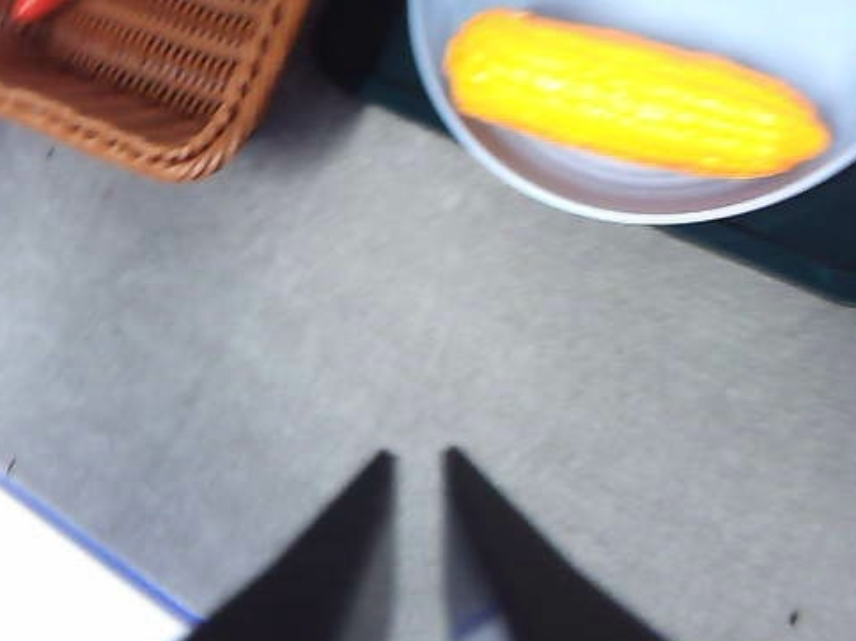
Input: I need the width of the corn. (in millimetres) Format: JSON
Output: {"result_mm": 43}
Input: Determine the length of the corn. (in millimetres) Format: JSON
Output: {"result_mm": 140}
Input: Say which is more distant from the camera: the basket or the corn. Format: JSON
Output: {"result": "basket"}
